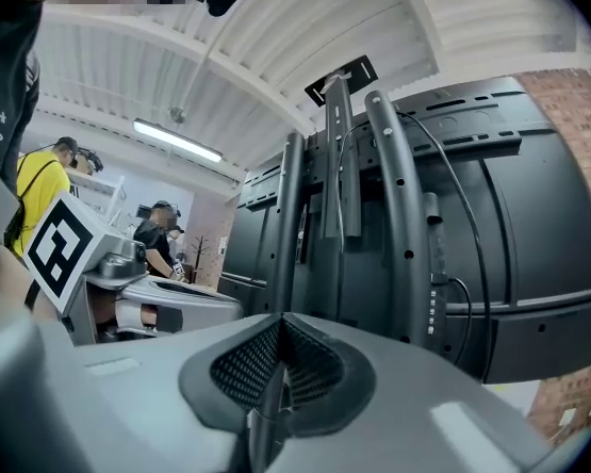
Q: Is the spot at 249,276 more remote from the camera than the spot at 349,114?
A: yes
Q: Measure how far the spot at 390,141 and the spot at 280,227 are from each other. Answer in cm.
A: 23.2
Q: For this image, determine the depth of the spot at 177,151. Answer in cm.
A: 213.7
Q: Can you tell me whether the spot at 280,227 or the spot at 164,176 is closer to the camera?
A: spot at 280,227
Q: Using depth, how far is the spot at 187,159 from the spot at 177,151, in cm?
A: 25.0
